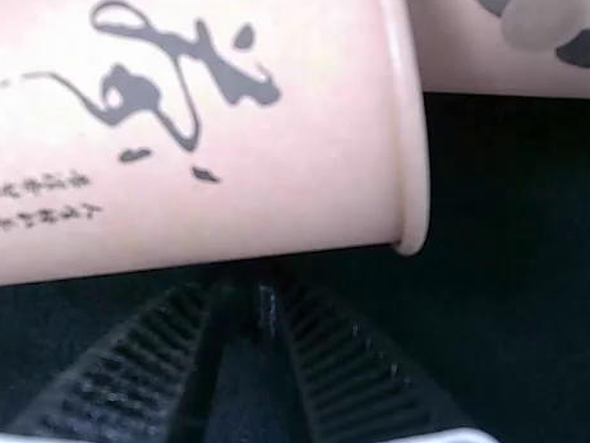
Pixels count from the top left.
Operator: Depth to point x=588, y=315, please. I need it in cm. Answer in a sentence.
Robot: From where the picture was taken, point x=588, y=315 is about 14.6 cm away.
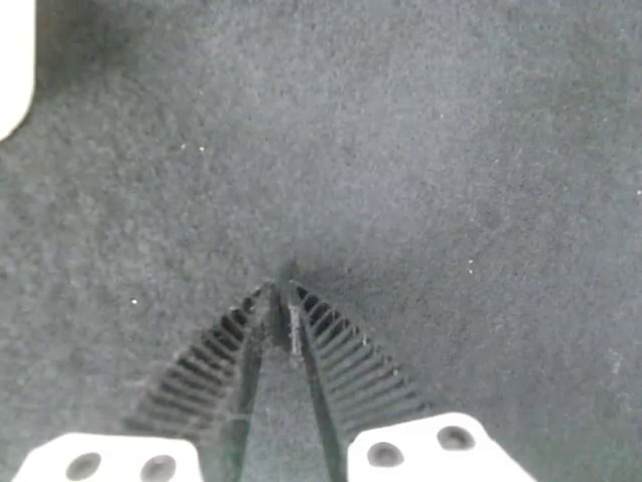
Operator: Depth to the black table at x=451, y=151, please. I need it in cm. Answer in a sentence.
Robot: From where the picture was taken, the black table at x=451, y=151 is about 12.5 cm away.
